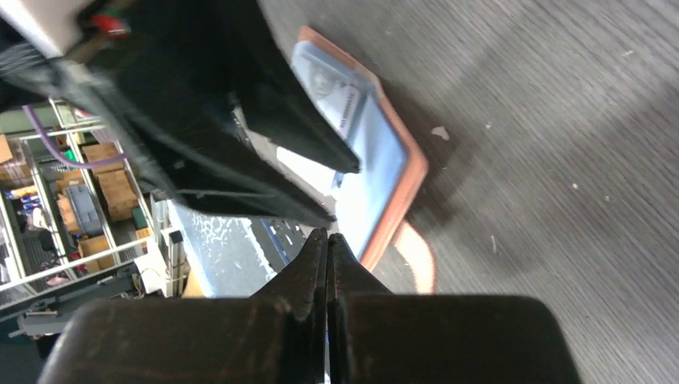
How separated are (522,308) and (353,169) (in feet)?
0.544

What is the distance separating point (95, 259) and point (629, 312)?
13.030 feet

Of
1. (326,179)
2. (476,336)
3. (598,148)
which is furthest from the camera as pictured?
(326,179)

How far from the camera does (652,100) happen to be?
116 mm

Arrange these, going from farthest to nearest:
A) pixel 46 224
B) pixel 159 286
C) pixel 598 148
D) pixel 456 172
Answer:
1. pixel 46 224
2. pixel 159 286
3. pixel 456 172
4. pixel 598 148

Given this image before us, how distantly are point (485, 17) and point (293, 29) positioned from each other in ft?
0.498

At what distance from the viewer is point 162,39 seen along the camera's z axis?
4.98 inches

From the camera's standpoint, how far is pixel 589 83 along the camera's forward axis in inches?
5.04

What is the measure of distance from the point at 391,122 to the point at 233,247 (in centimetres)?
39.4

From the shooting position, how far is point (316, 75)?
223 mm

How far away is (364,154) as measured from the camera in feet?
0.713

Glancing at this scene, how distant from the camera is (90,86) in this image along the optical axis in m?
0.115

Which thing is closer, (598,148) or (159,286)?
(598,148)

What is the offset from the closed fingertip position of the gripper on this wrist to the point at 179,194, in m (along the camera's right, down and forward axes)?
(-0.073, -0.019, 0.019)

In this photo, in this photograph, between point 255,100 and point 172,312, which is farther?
point 255,100

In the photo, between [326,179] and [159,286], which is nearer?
[326,179]

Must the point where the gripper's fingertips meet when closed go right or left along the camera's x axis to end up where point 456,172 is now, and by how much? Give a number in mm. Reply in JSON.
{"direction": "right", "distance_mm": 68}

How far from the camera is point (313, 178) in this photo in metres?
0.267

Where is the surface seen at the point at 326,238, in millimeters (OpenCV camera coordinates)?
(-3, 16, 134)

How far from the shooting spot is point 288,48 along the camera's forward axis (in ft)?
0.882

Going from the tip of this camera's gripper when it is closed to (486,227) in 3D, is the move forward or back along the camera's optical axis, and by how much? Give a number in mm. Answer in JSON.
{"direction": "forward", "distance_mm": 31}

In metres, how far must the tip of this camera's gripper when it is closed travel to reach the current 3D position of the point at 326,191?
0.115

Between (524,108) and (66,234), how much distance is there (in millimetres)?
4059

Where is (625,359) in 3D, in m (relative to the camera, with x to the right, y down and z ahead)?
(0.124, 0.070, 0.146)

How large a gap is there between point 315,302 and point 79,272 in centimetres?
400.5

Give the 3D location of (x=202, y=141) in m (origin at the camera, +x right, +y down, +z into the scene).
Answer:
(-0.052, -0.022, 0.136)

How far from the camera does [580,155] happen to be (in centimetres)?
13.7
